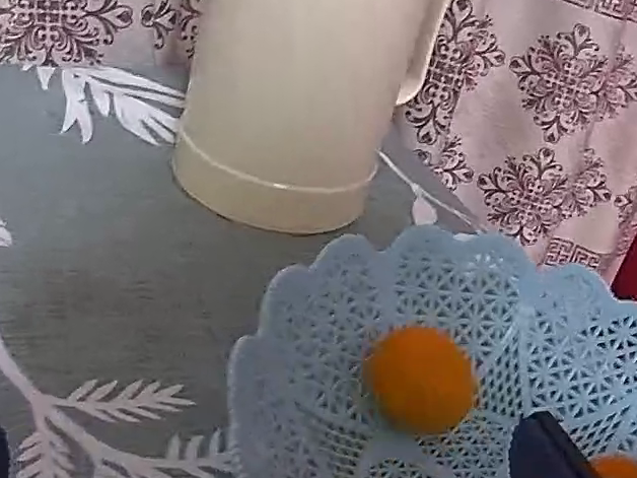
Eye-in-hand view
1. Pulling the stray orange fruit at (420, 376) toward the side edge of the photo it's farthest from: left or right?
left
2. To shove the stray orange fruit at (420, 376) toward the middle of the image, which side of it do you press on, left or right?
right
